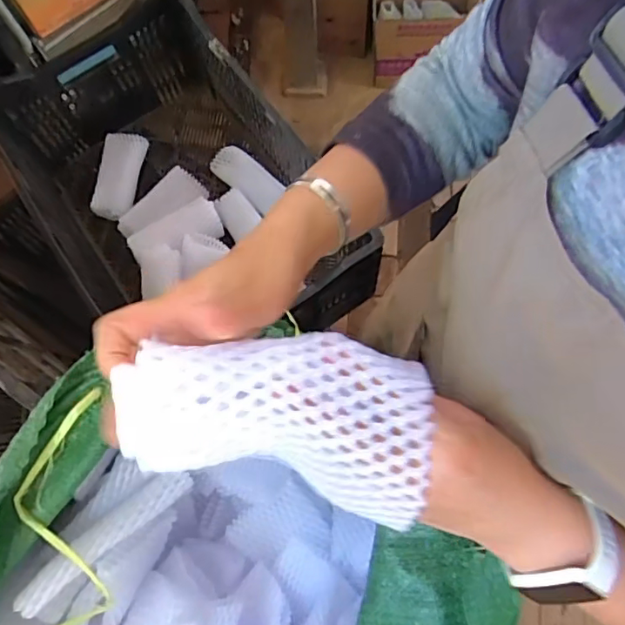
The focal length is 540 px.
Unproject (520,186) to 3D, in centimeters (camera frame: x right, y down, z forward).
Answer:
(9.7, -5.9, 25.3)

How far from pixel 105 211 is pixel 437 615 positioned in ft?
2.850

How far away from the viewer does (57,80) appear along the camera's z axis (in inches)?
35.90

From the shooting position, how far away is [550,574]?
0.277 meters

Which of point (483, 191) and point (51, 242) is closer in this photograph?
point (483, 191)

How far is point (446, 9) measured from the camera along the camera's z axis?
151.4cm

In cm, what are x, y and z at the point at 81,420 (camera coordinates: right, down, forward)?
(-18.1, 8.4, 42.1)

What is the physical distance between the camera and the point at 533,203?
9.59 inches

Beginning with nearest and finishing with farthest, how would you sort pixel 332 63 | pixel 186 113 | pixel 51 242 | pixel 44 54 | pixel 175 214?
pixel 51 242
pixel 175 214
pixel 186 113
pixel 44 54
pixel 332 63

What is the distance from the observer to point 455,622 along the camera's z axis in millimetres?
399

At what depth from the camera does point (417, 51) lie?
4.847 feet

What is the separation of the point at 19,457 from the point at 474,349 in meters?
0.327

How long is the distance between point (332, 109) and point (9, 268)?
981 mm

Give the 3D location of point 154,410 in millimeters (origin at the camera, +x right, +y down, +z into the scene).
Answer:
(-74, 46, 251)

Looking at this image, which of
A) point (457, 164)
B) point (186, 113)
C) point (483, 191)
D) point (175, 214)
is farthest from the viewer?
point (186, 113)

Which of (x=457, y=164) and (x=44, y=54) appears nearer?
(x=457, y=164)

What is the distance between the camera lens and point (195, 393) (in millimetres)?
253

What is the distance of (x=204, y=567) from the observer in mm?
525

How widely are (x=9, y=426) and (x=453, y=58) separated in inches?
26.66

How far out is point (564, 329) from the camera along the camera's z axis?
23.2 cm

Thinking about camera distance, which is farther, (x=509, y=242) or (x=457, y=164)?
(x=457, y=164)

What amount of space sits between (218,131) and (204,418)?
0.940 m

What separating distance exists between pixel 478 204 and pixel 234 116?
2.781ft
